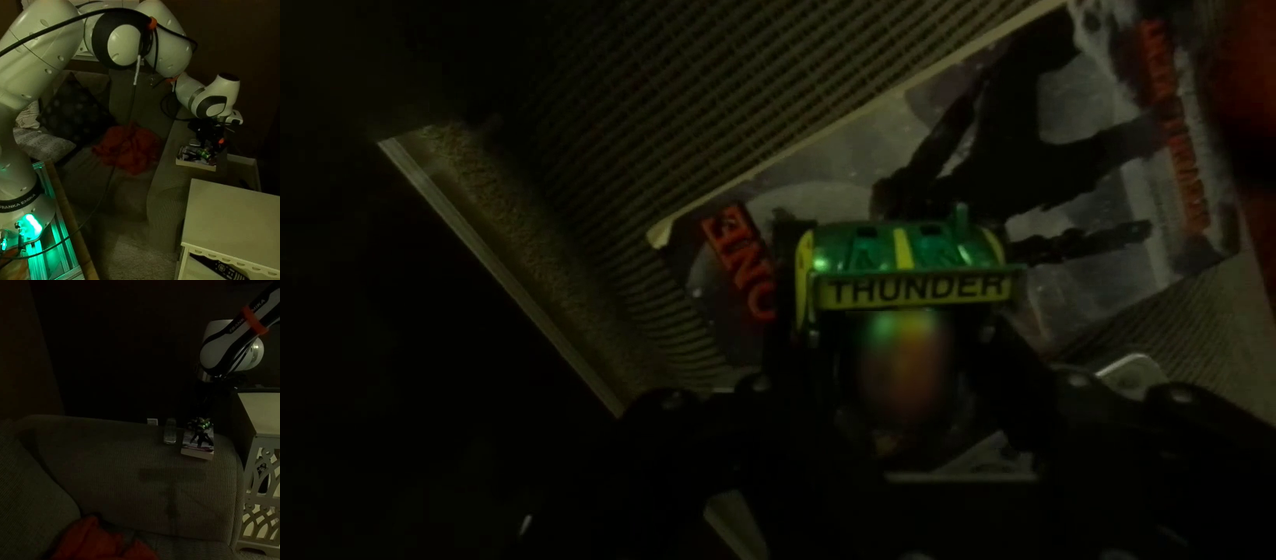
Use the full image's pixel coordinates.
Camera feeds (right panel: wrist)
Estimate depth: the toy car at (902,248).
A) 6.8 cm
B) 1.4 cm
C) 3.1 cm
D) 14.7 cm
D
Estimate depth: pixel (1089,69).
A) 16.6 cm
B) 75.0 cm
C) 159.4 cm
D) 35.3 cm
A
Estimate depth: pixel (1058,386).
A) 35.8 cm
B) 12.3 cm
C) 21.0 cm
B
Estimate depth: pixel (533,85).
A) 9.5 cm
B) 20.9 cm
B
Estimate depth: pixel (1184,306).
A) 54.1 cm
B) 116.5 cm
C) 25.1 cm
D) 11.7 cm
C
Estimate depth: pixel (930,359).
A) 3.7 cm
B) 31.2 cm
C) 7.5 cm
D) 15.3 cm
D
